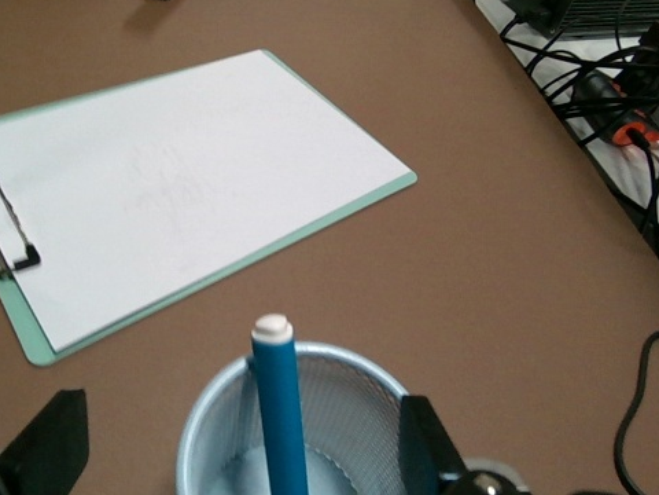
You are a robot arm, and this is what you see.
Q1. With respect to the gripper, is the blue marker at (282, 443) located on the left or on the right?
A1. The answer is right.

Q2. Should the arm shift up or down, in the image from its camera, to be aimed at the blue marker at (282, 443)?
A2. The answer is down.

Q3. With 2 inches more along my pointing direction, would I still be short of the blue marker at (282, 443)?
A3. no

